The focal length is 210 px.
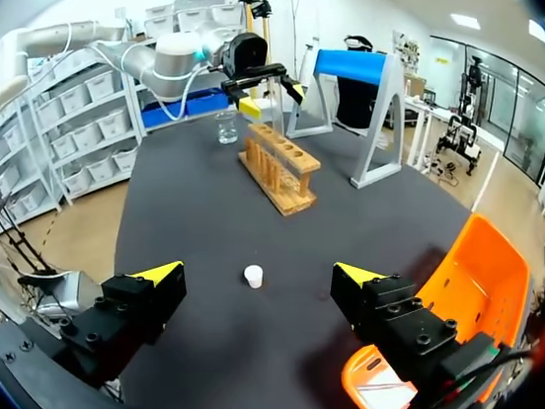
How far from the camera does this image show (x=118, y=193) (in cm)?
172.2

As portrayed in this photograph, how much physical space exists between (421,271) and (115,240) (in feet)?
5.76

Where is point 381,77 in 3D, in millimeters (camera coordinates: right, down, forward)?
(205, -226, 290)

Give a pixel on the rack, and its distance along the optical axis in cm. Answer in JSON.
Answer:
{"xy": [277, 168], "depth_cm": 33.8}

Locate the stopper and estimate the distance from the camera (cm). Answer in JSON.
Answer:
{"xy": [254, 276], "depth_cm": 23.6}

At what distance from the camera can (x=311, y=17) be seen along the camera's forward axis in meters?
1.98

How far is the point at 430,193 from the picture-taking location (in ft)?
1.23

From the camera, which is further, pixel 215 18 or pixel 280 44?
pixel 280 44

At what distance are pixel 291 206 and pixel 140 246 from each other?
0.27m

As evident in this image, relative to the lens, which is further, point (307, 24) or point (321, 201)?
point (307, 24)

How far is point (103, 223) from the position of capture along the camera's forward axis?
138.1cm

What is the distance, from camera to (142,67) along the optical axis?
37.1cm

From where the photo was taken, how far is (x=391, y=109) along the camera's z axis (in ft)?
8.62

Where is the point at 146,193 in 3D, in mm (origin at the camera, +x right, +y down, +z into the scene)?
(-287, -23, 414)

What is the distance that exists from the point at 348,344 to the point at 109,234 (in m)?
1.78

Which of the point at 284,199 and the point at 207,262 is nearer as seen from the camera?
the point at 207,262

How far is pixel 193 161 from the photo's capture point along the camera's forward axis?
51.8 centimetres

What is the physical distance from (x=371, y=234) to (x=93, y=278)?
5.292 feet

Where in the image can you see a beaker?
[227, 127]

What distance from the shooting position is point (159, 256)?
0.29m
